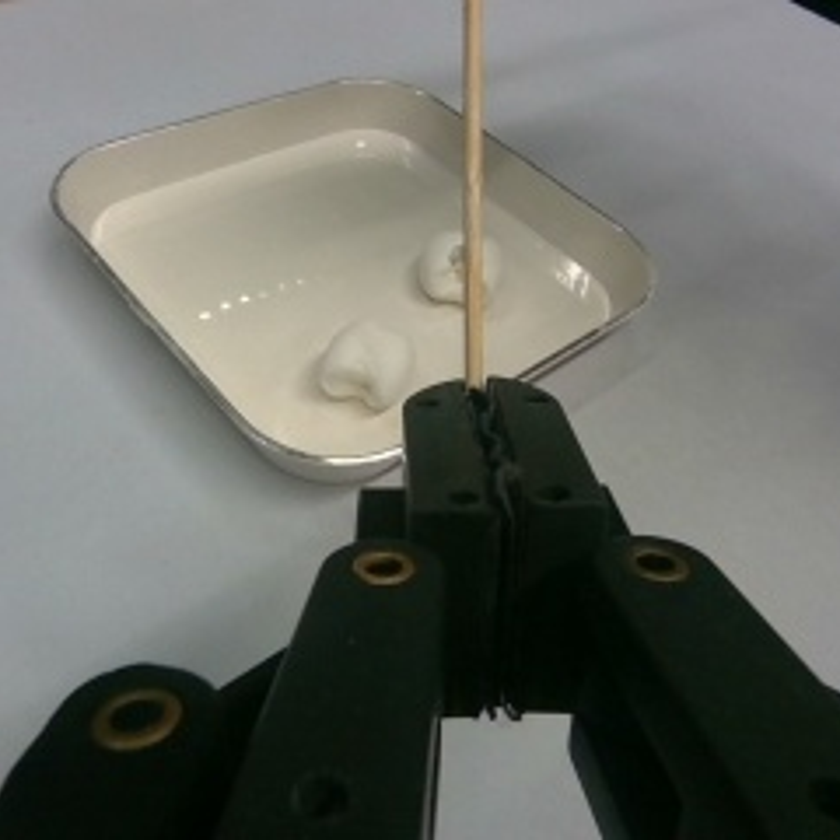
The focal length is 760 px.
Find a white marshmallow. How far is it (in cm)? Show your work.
Location: (369, 355)
Edges: (328, 351), (411, 379)
Size in the image = sqrt((411 - 328)**2 + (379 - 351)**2) = 88 px
Actual size ~ 2.5 cm
Depth = focal length * actual size / size in the image = 760 * 2.5 / 88 = 21.6 cm
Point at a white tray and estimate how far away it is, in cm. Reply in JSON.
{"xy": [257, 215], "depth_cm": 26.1}
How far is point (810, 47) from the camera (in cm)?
43.0
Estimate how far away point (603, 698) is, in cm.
7.3
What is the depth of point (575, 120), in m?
0.338
